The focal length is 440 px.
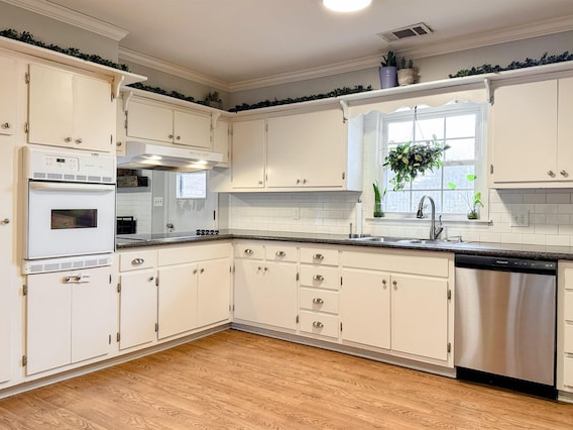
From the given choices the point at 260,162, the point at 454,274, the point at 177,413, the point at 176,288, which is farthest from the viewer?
the point at 260,162

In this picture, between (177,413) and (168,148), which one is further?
(168,148)

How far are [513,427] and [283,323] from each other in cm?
204

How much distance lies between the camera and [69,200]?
9.85 feet

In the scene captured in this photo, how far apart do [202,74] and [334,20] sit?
186 cm

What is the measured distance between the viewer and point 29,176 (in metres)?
2.81

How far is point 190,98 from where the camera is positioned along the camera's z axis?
4353 mm

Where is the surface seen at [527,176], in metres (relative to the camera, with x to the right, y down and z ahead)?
(1.71, -0.28, 3.09)

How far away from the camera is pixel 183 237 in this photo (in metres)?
3.97

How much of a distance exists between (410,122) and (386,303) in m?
1.73

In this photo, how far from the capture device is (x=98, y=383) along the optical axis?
307 cm

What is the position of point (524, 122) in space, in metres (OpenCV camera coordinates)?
(1.69, -0.66, 3.10)

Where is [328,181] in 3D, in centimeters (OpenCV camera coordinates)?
(39, -31, 409)

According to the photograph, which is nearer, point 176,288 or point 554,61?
point 554,61

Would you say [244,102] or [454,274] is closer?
[454,274]

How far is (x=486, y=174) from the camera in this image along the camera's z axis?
11.0 feet

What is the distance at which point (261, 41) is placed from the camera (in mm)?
3753

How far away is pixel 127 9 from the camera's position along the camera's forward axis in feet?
10.4

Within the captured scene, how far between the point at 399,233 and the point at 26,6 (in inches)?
131

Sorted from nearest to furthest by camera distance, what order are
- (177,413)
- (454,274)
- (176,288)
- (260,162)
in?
1. (177,413)
2. (454,274)
3. (176,288)
4. (260,162)

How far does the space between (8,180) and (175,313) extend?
64.4 inches

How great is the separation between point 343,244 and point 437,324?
944 millimetres

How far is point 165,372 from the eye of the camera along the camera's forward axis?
128 inches
